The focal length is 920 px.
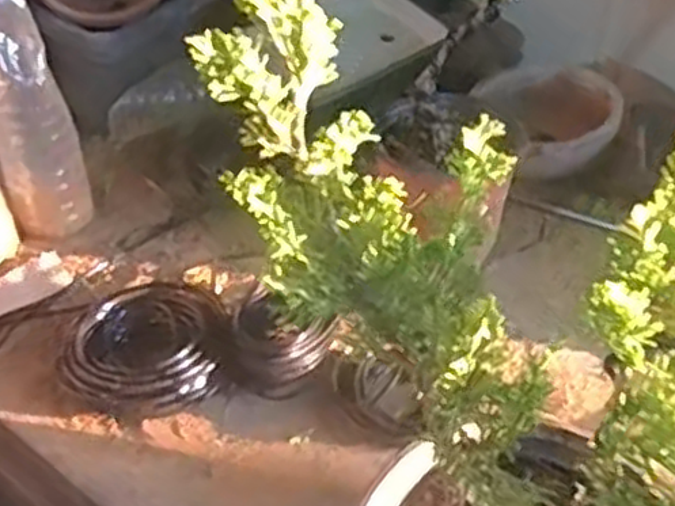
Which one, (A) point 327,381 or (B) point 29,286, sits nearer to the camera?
(A) point 327,381

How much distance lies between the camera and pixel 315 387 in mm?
566

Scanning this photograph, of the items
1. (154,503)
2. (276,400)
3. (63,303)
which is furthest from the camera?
(63,303)

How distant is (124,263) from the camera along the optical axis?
26.65 inches

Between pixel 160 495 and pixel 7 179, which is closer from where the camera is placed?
pixel 160 495

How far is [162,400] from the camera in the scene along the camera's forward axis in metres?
0.560

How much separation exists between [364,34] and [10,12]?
1.084ft

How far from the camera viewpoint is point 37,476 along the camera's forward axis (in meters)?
0.566

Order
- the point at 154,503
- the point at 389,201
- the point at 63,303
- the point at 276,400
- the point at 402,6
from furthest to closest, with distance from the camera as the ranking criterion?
the point at 402,6 → the point at 63,303 → the point at 276,400 → the point at 154,503 → the point at 389,201

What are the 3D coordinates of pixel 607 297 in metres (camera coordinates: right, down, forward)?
(0.067, 0.011, 0.223)

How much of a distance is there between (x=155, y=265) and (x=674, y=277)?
495mm

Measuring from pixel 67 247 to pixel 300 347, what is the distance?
9.19 inches

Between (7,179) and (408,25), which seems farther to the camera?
(408,25)

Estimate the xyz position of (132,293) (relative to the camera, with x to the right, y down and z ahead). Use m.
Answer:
(-0.134, 0.027, 0.617)

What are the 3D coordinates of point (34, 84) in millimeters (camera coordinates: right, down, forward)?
(-200, -112, 630)

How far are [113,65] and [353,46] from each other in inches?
9.84

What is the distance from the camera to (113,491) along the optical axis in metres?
0.518

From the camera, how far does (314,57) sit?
26.1 centimetres

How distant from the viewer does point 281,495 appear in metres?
0.512

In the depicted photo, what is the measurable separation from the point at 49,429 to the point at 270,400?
129 mm

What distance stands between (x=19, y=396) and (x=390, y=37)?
18.68 inches

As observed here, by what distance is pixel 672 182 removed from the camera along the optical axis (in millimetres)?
236

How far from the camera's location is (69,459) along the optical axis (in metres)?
0.539
